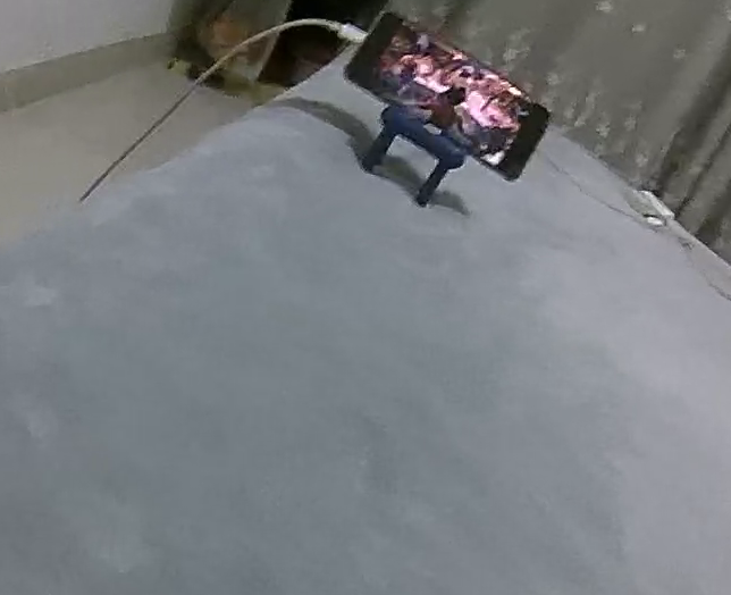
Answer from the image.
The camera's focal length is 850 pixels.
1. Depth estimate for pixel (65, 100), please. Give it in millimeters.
~1628 mm.
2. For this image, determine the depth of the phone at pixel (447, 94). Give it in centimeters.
~67.8 cm.
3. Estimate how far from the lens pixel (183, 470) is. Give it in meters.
~0.250 m.
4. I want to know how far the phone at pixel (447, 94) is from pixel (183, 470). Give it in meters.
~0.497 m.
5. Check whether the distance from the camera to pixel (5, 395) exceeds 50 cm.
No.
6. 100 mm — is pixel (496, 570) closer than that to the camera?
No.
